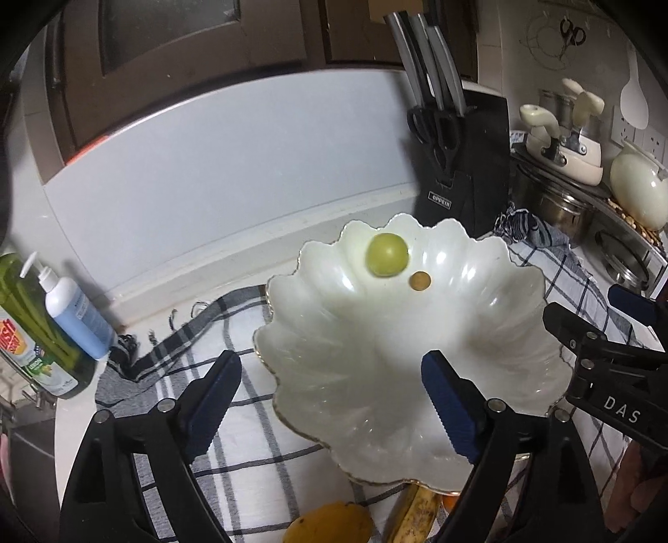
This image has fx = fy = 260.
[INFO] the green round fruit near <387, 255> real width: 5.2 cm.
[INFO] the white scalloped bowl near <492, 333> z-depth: 23.4 cm.
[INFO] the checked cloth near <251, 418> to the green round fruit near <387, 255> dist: 22.0 cm.
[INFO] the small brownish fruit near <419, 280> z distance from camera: 28.8 cm.
